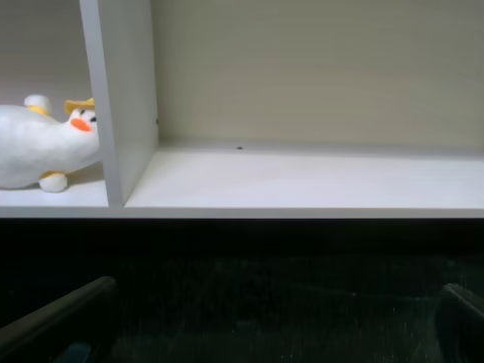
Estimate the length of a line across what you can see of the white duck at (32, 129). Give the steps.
Physical size ≈ 8.6 cm
Edge pixels: (32, 95), (32, 184)
Size in the image = 184 − 95 = 89 px
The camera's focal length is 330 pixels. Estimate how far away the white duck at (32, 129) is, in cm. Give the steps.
Depth = focal length × physical size ÷ size in the image = 330 × 8.6 ÷ 89 = 31.9 cm
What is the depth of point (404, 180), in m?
0.399
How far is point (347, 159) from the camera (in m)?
0.447
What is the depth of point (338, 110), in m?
0.476
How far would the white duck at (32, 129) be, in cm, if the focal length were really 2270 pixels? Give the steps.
Depth = focal length × physical size ÷ size in the image = 2270 × 8.6 ÷ 89 = 219.3 cm
